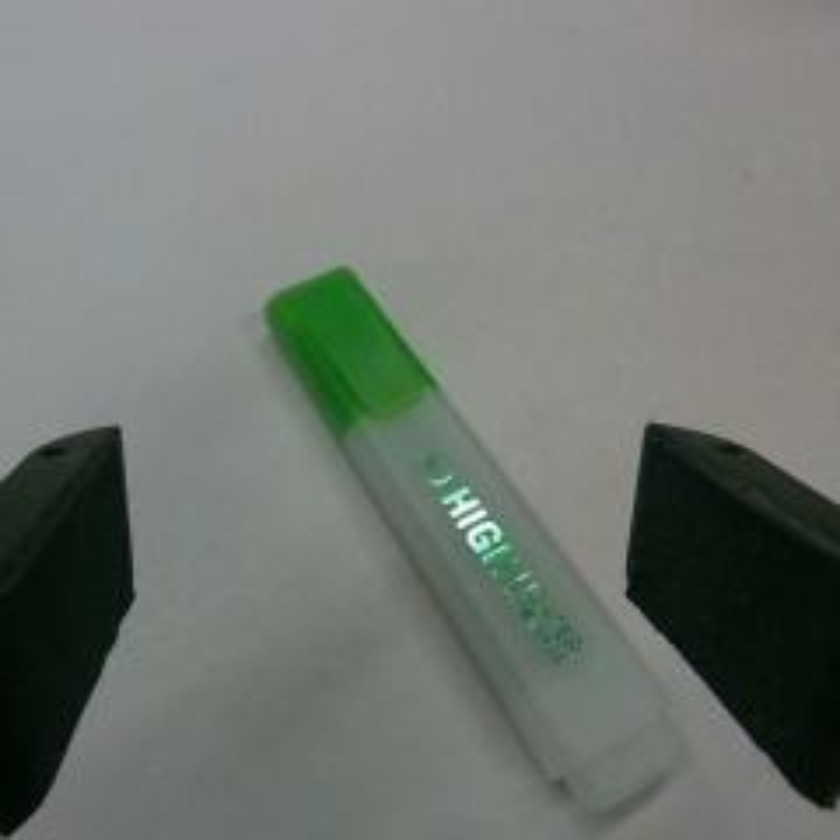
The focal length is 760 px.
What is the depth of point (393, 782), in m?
0.144
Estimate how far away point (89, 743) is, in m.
0.149
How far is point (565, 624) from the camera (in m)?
0.149
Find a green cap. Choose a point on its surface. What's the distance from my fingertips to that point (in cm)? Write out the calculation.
Where the fingertips would meet: at (386, 470), depth ≈ 11.4 cm
Green cap: at (351, 355), depth ≈ 17.5 cm
Forward = object depth - fingertip depth = 17.5 - 11.4 = 6.1 cm
Right of the fingertips ≈ -0.3 cm
Down from the fingertips ≈ -2.2 cm
Total distance = sqrt(forward^2 + right^2 + down^2) = sqrt(6.1^2 + (-0.3)^2 + (-2.2)^2) = 6.5 cm
